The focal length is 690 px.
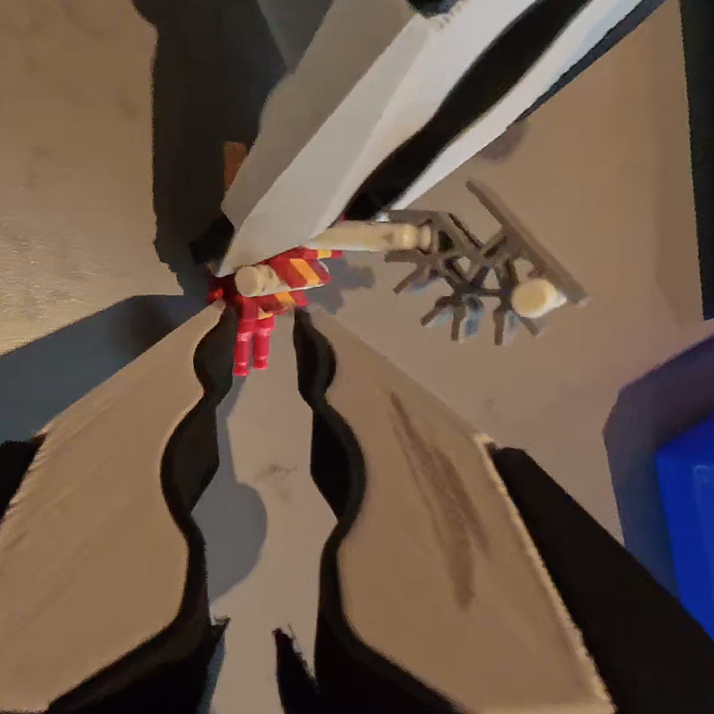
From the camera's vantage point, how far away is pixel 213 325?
121 mm

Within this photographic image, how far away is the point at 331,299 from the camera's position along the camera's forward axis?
7.15 inches

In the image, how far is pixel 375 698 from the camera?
0.07 m

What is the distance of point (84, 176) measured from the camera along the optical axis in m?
0.14

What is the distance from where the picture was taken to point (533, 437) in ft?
0.74

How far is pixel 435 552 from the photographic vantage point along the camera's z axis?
81 millimetres

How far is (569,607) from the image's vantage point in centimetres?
7.6

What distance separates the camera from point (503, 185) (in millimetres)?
216

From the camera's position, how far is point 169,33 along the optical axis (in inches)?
6.10
